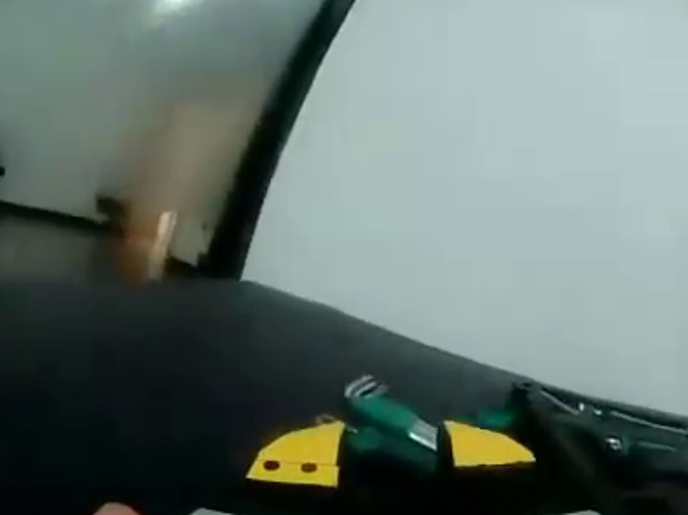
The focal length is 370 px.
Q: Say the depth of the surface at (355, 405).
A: It's roughly 25.5 cm from the lens.
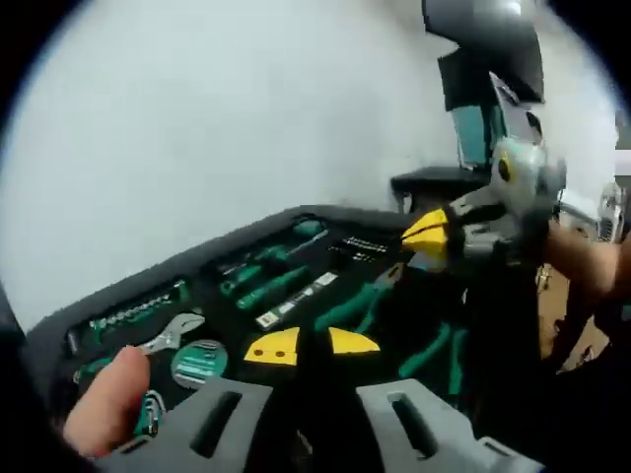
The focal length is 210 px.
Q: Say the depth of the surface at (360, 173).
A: It's roughly 93.8 cm from the lens.
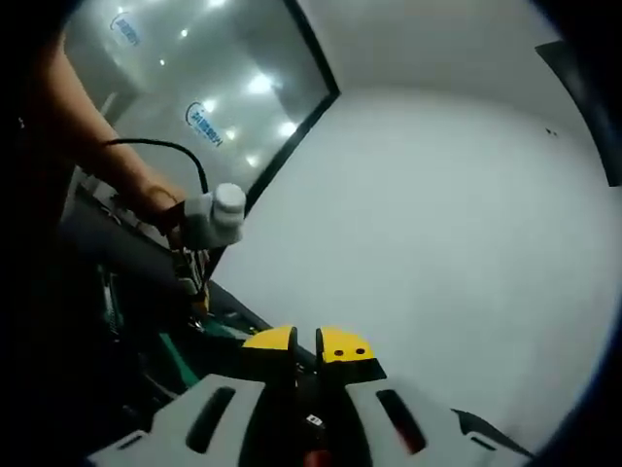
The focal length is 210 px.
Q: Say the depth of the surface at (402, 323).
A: It's roughly 51.3 cm from the lens.
